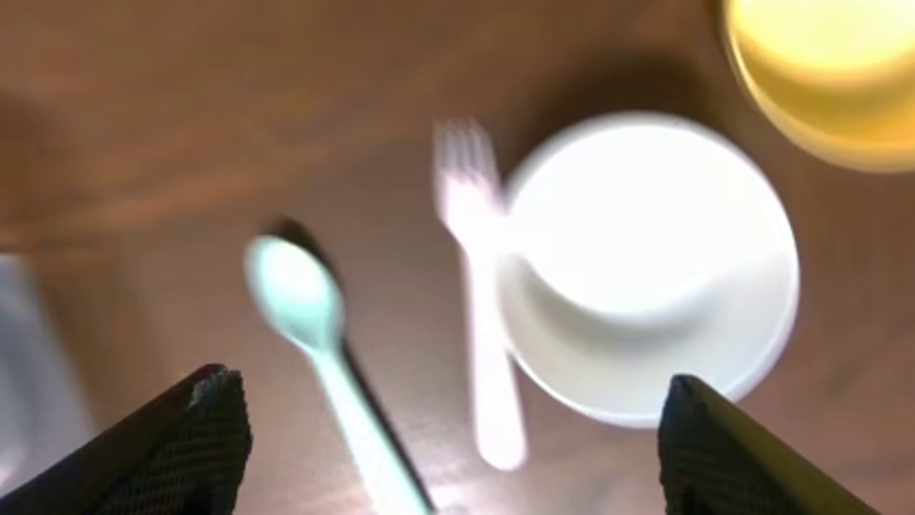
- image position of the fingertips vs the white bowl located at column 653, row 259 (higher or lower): lower
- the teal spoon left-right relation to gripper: left
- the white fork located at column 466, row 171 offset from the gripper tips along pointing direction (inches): 8.6
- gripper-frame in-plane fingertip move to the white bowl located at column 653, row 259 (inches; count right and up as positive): [+3.7, -3.8]
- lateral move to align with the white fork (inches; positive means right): +0.3
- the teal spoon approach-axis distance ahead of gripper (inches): 7.9
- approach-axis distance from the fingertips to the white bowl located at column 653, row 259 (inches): 7.9
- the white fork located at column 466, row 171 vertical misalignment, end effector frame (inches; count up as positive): -2.4
